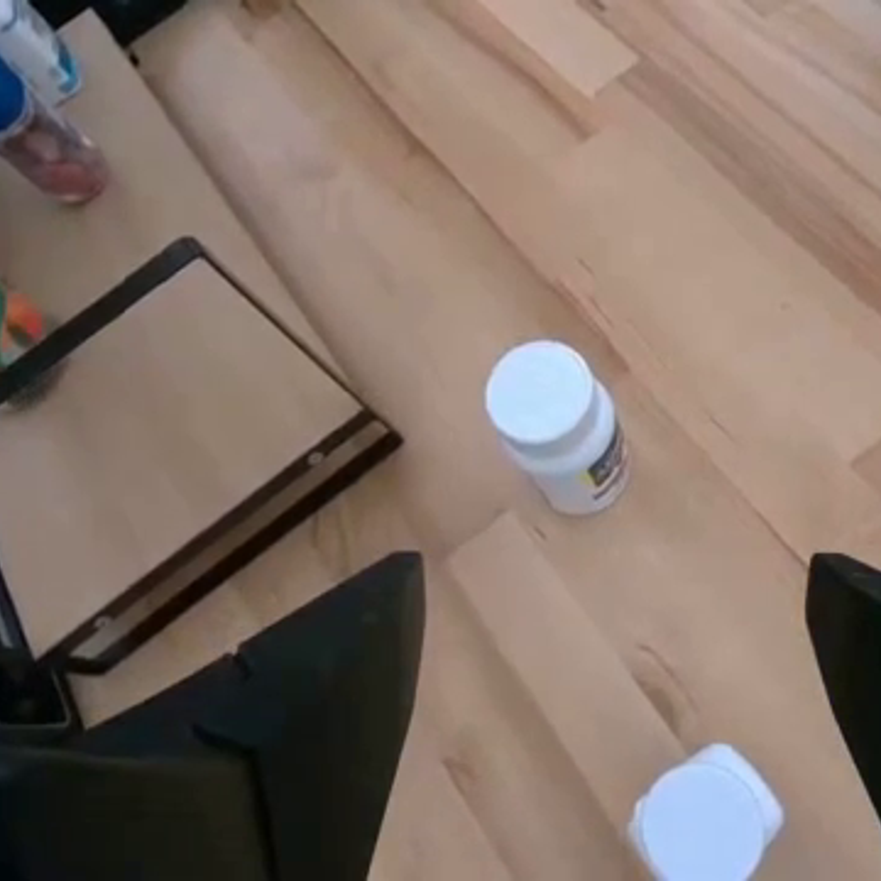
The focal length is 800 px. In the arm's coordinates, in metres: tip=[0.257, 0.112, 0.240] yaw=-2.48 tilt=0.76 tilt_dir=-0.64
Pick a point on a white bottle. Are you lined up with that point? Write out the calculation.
White bottle: pixel (546, 400)
Spot straight below the gripper: (720, 704)
Offset right in the image ≈ -0.053 m
Offset up in the image ≈ 0.107 m
Image right, in the arm's axes = (cos(yaw), sin(yaw)) = (cos(-2.48), sin(-2.48)) = (-0.789, -0.614)
Image up, in the arm's axes = (-sin(yaw), cos(yaw)) = (0.614, -0.789)
Move = offset right × image right + offset up × image up = -0.053 × (-0.789, -0.614) + 0.107 × (0.614, -0.789) = (0.108, -0.052) m
Target = tip + move = (0.257, 0.112) + (0.108, -0.052) = (0.365, 0.060) m
Distance to move = √(0.108² + (-0.052)²) = 0.120 m
Lined up (within 0.02 m)? 0.120 ≥ 0.02, so no
